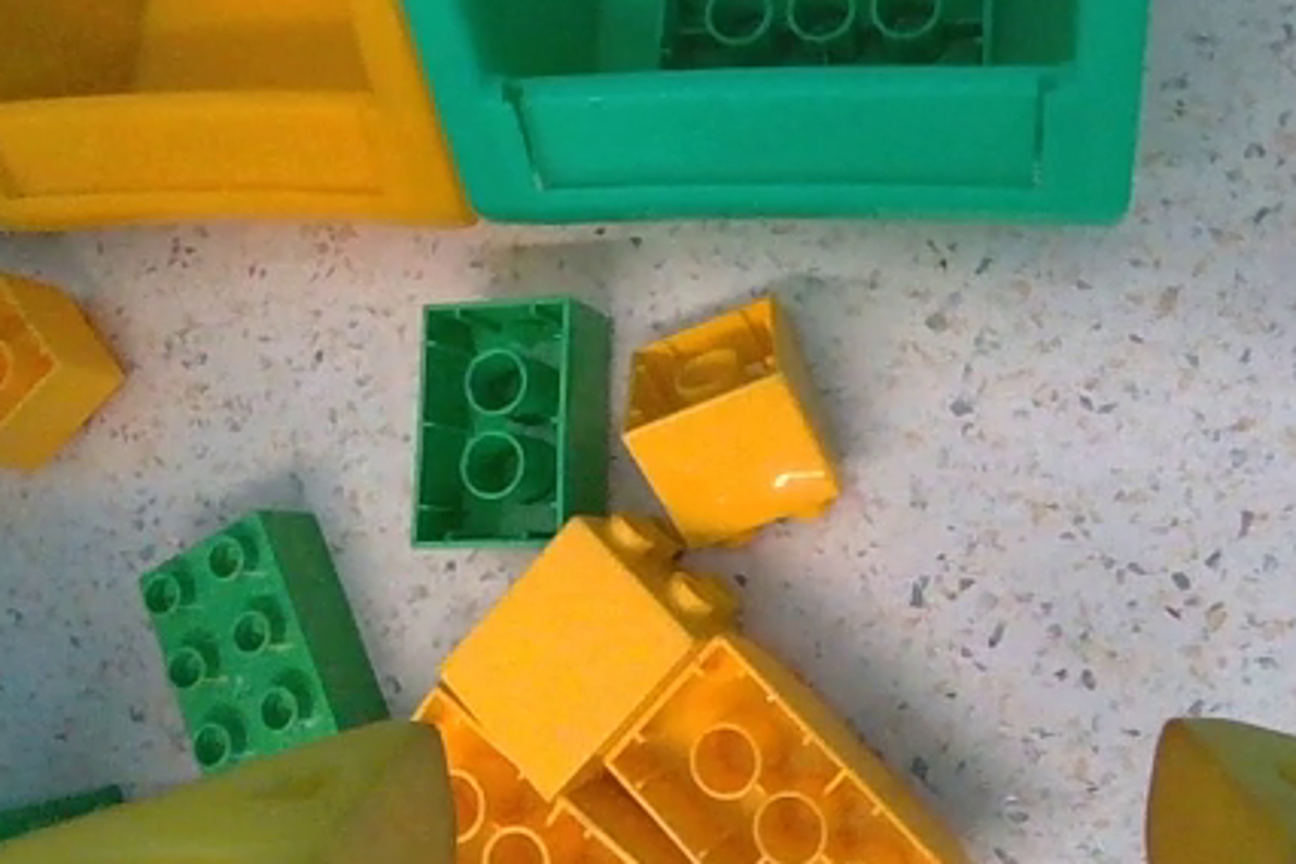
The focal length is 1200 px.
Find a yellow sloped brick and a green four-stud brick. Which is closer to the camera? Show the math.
Yellow sloped brick: at (725, 415), depth ≈ 21.0 cm
Green four-stud brick: at (509, 421), depth ≈ 23.8 cm
Compare the depths: 21.0 < 23.8
Closer to the camera: yellow sloped brick
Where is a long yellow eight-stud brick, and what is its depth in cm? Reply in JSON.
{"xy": [789, 832], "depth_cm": 20.5}
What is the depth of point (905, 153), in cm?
20.3
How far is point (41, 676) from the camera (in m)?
0.268
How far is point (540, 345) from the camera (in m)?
0.239
